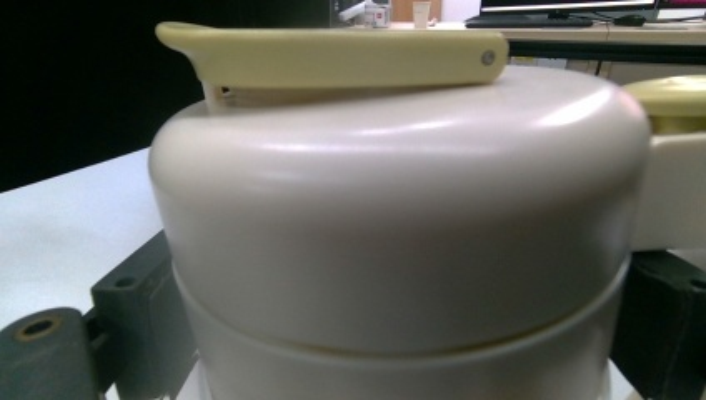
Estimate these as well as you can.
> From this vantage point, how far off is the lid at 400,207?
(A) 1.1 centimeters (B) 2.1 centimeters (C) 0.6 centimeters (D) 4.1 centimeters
D
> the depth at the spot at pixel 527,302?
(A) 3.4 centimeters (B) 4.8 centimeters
B
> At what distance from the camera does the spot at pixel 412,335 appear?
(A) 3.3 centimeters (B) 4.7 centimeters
B
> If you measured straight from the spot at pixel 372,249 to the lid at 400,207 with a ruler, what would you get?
0.6 centimeters
